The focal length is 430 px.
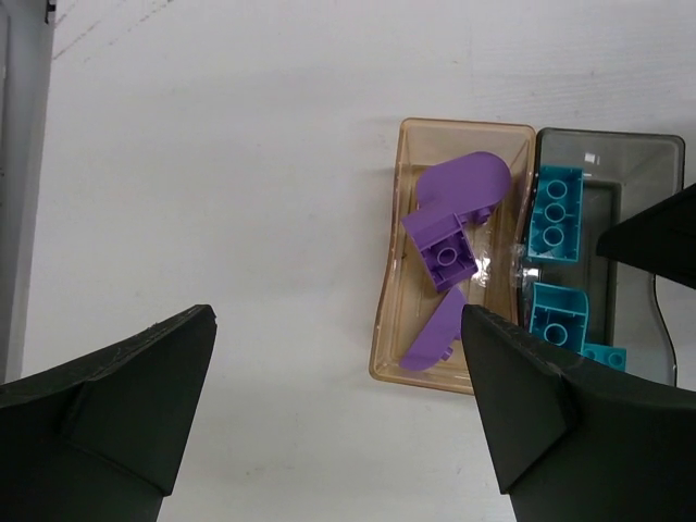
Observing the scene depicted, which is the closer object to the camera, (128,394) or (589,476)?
(589,476)

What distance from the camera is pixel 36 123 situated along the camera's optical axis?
1.276 ft

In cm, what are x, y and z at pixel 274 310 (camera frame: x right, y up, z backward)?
(-5.8, -3.3, -32.3)

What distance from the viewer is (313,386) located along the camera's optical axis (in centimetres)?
31.0

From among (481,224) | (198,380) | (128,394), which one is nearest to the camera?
(128,394)

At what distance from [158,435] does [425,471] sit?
8.92 inches

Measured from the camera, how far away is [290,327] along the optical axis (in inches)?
12.56

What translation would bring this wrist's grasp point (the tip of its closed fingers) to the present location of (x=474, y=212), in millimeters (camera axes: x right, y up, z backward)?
(86, 52, -126)

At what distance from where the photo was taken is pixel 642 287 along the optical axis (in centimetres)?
28.6

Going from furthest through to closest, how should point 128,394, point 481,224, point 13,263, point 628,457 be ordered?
point 13,263
point 481,224
point 128,394
point 628,457

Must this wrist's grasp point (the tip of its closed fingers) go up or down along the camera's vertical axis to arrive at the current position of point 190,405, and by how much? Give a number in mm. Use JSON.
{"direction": "down", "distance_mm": 27}

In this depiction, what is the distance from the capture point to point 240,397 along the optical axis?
31.6 centimetres

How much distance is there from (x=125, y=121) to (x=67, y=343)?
0.640 ft

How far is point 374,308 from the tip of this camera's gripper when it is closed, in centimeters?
16.5

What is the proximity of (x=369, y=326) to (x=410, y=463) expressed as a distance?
9.8 centimetres

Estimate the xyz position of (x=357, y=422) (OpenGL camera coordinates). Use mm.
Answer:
(4, -110, -301)

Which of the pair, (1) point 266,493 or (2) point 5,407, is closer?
(2) point 5,407

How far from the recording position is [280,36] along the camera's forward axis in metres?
0.361

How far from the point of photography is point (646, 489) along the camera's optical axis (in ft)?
0.198

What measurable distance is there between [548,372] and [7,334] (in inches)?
17.09

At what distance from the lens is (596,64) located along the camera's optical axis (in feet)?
1.034

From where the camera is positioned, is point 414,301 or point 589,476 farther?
point 414,301

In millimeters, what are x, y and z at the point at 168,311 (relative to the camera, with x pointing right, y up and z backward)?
(-145, -35, -336)

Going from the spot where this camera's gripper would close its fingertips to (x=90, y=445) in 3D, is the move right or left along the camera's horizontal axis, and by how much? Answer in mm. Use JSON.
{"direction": "left", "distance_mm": 45}

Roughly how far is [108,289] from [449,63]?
1.084 ft

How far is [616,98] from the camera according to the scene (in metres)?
0.309

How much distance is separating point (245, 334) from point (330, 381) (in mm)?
74
